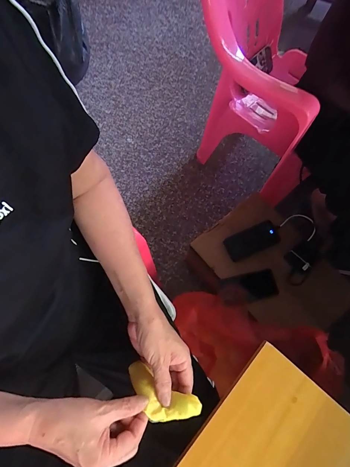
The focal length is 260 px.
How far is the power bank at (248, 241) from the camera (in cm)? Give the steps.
Opposite edges: (226, 250), (279, 226)
Physical span: about 17.0 cm
Span in the image = sqrt((279 - 226)^2 + (250 - 226)^2) = 58 px
Distance = focal length * physical span / span in the image = 260 * 17.0 / 58 = 76.2 cm
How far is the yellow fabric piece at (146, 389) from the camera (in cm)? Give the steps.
Opposite edges: (128, 368), (200, 414)
Physical span: about 11.1 cm
Span in the image = sqrt((200 - 128)^2 + (414 - 368)^2) = 85 px
Distance = focal length * physical span / span in the image = 260 * 11.1 / 85 = 34.0 cm
